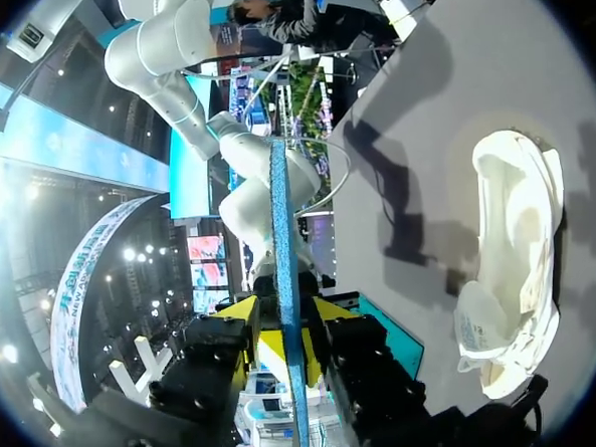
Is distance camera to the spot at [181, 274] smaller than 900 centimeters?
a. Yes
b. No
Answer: a
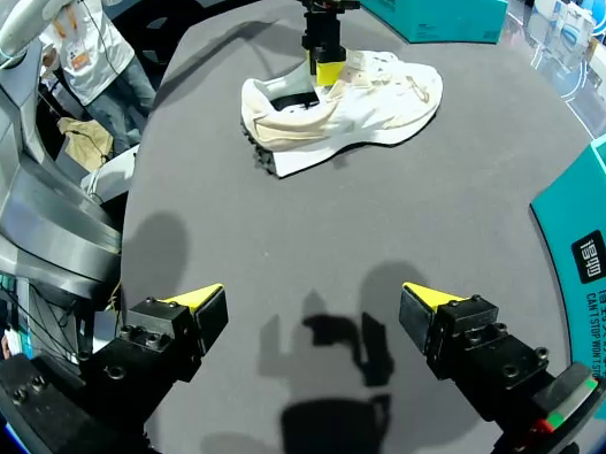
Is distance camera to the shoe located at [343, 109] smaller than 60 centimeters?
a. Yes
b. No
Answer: a
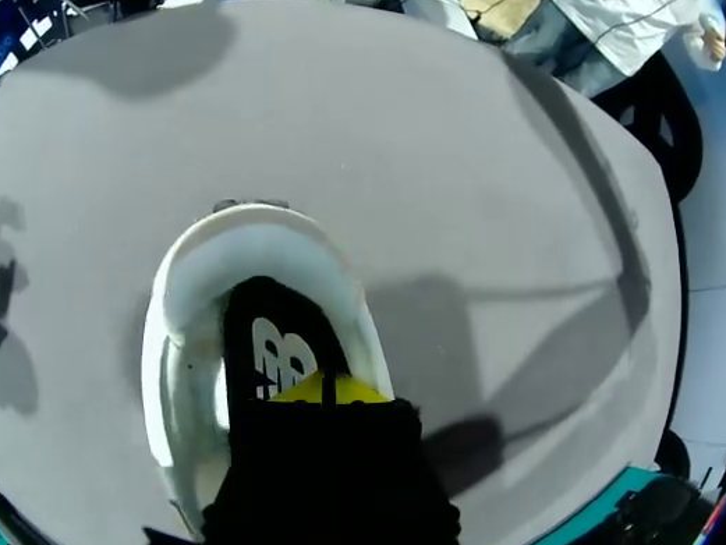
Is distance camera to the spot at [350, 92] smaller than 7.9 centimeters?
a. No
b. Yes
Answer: a
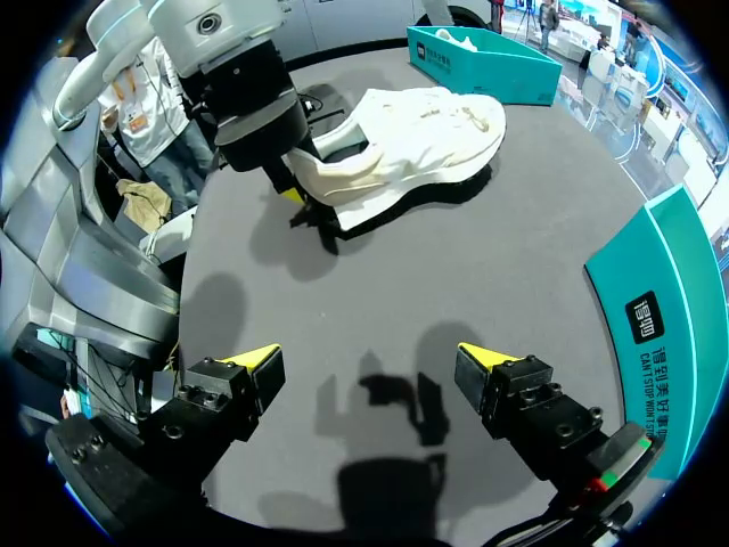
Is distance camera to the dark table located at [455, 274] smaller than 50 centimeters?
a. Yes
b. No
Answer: a
